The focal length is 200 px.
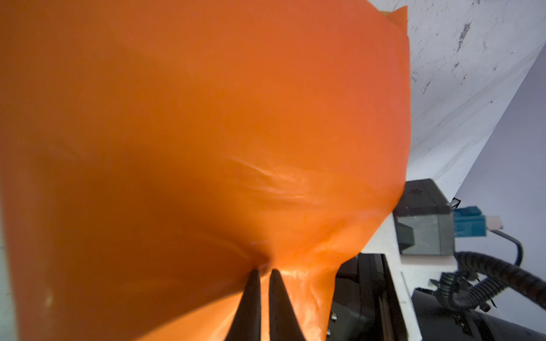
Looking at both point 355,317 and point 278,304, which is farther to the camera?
point 355,317

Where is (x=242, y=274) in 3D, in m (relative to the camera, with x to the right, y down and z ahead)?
(-0.016, 0.049, 0.100)

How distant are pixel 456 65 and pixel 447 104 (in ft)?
0.173

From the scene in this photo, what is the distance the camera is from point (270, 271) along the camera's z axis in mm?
101

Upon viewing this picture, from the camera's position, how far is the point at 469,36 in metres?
0.243

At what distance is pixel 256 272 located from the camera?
3.53 inches

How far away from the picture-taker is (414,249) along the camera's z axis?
0.103m

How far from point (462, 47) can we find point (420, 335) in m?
0.299

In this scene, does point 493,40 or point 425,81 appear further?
point 493,40

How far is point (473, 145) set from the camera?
44.1 centimetres

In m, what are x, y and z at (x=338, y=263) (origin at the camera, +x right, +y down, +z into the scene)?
(0.039, 0.053, 0.121)

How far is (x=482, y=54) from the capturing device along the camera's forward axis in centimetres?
28.0

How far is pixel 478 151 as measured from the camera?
480 millimetres

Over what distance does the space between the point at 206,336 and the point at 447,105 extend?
38.2 centimetres

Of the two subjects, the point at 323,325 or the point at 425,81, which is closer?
the point at 323,325

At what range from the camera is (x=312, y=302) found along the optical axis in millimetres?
126

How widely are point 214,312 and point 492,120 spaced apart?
617 mm
